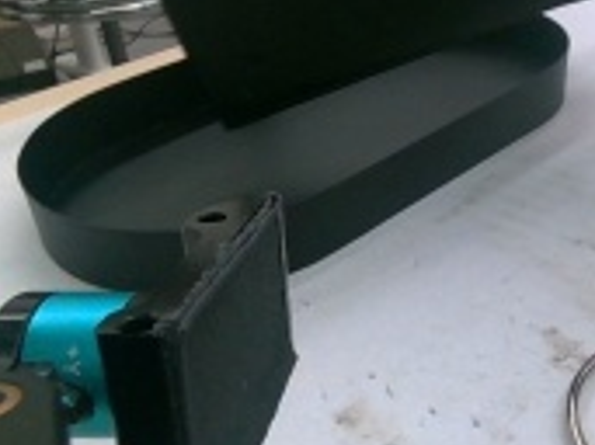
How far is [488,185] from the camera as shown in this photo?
1.108ft

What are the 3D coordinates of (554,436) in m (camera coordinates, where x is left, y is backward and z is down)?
(-0.077, -0.216, 0.064)

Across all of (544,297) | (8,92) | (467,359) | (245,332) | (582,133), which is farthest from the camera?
(8,92)

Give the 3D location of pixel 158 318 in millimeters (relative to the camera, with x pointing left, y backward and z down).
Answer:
(13, -77, 9)

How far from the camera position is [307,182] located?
0.358 meters

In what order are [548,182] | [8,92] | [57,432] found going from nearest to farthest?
[57,432]
[548,182]
[8,92]

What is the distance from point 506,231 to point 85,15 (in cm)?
94.6

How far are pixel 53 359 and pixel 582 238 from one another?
25.3 centimetres

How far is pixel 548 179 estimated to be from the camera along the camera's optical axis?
335 millimetres

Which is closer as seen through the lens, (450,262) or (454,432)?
(454,432)

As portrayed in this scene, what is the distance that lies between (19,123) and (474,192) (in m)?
0.257

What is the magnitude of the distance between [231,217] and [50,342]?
2.6 cm

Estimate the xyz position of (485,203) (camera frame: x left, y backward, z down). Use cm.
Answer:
(-8.3, -32.5, -0.9)

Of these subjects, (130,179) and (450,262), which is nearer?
(450,262)

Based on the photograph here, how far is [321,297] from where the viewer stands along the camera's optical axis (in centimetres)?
28.7

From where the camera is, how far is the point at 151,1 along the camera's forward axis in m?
1.153

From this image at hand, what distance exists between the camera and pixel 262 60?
0.338 m

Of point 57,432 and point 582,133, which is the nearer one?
point 57,432

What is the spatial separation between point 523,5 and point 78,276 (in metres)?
0.218

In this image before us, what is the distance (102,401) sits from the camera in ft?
0.275

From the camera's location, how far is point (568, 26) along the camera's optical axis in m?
0.496

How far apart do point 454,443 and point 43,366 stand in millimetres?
161

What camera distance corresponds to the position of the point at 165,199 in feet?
1.177
